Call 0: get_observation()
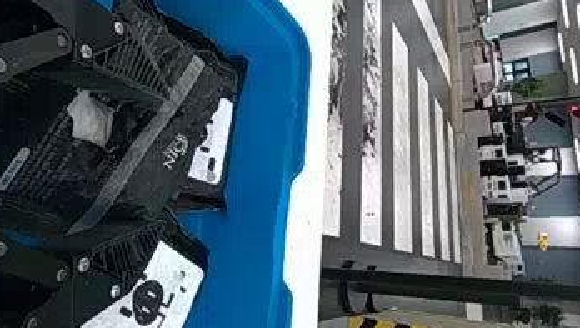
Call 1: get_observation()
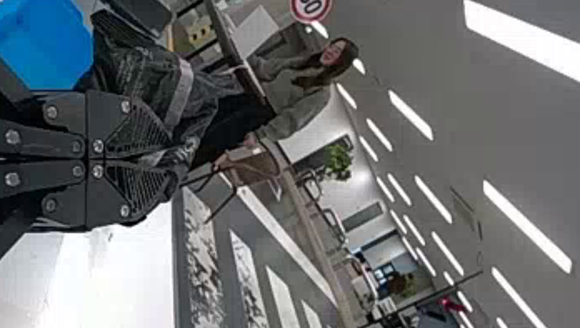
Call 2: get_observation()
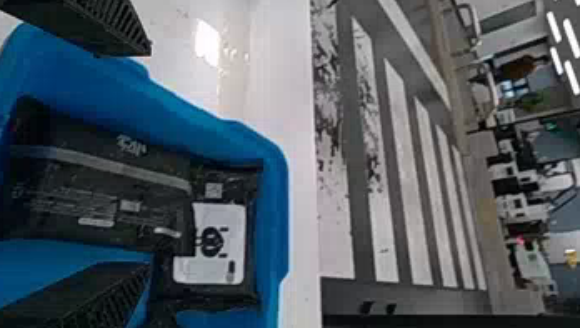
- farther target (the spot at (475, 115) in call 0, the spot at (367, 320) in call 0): the spot at (475, 115) in call 0
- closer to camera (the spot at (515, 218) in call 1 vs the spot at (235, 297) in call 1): the spot at (235, 297) in call 1
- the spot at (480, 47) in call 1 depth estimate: 3.09 metres
